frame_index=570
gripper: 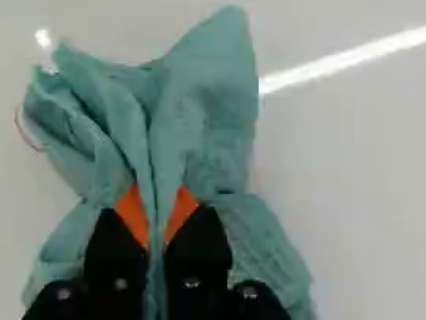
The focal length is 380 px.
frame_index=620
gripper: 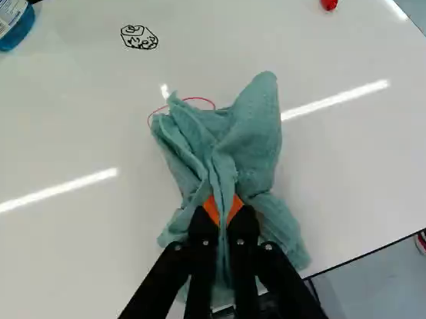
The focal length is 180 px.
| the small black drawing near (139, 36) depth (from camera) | 316mm |
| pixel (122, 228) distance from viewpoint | 220mm |
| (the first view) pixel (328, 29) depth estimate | 307mm |
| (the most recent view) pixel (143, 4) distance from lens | 339mm |
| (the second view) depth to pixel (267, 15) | 302mm |
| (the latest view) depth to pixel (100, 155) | 255mm |
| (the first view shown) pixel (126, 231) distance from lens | 139mm |
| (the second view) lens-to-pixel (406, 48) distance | 258mm |
